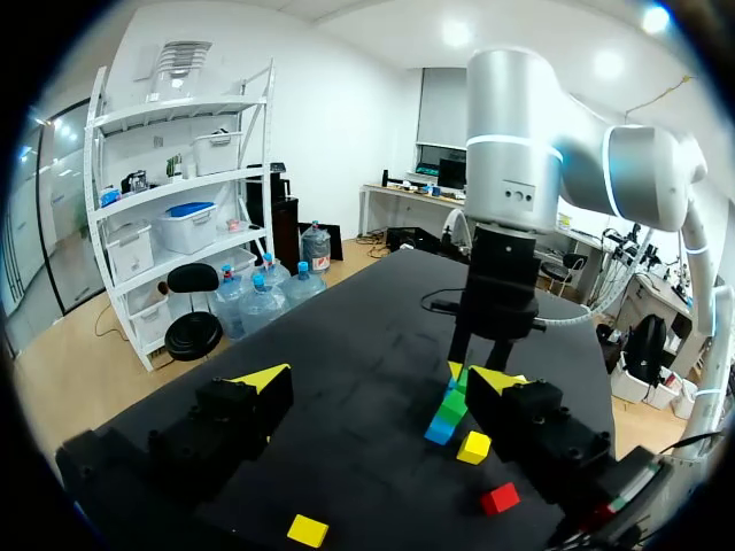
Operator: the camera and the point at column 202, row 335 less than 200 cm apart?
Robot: Yes.
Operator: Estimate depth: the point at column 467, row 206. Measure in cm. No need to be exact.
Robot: I'd estimate 21 cm.
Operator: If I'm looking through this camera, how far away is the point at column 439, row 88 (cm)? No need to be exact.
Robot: It's about 234 cm away.
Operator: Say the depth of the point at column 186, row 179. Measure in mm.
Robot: That's 934 mm.
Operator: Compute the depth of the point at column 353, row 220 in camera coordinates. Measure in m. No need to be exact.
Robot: The camera is 2.78 m from the point at column 353, row 220.
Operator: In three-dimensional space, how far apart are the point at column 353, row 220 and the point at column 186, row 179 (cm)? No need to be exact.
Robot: That's roughly 200 cm.
